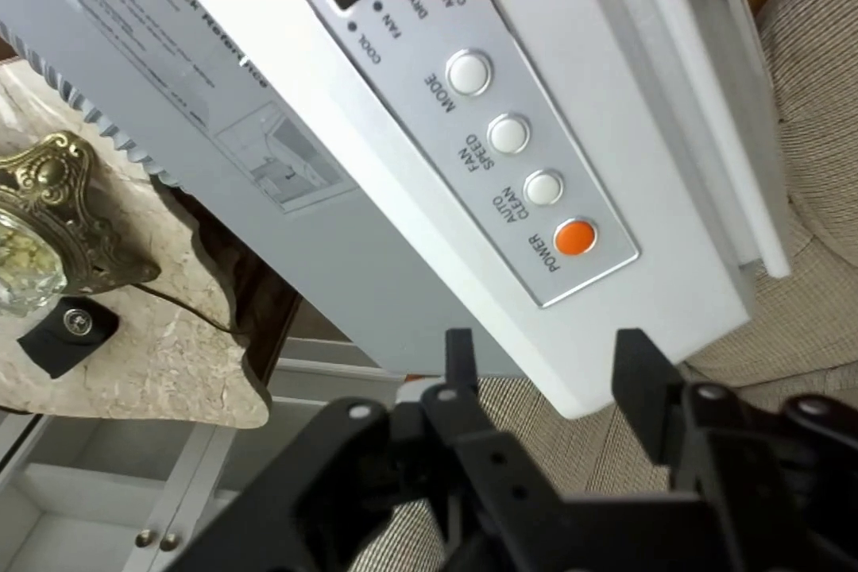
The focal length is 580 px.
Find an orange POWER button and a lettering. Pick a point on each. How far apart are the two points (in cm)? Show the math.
Orange POWER button: at (577, 233), depth ~ 22.6 cm
Lettering: at (538, 243), depth ~ 23.0 cm
Offset across the image ~ 1.5 cm
Depth offset = 23.0 - 22.6 = 0.4 cm
Straight-line distance = sqrt(offset across the image**2 + depth offset**2) = sqrt(1.5**2 + 0.4**2) = 1.6 cm
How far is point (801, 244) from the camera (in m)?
0.685
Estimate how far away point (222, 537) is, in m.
0.084
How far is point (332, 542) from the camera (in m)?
0.099
